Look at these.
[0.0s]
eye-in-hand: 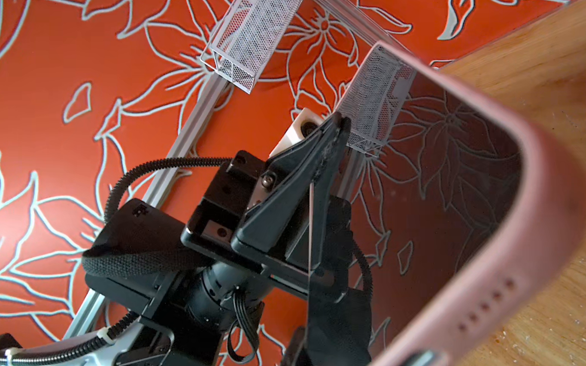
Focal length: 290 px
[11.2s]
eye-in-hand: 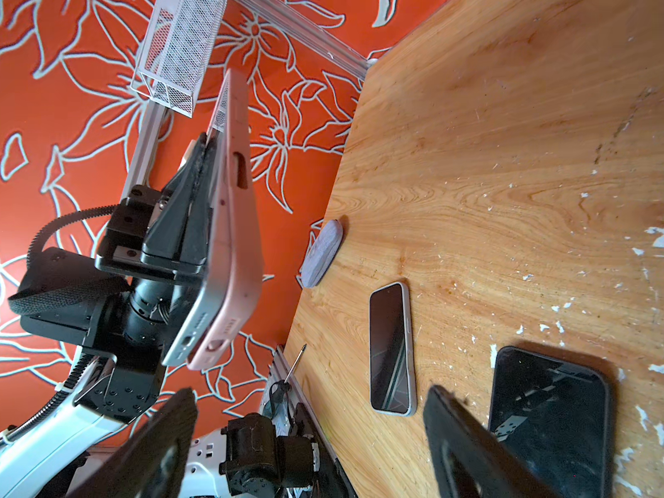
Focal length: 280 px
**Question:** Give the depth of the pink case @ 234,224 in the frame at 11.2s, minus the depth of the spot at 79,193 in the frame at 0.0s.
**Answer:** -0.546 m

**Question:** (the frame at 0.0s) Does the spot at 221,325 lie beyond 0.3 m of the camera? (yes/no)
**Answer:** no

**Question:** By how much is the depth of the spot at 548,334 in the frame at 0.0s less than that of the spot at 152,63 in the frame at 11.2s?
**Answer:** 0.216 m

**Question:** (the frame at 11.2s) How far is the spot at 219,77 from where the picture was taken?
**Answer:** 0.613 m

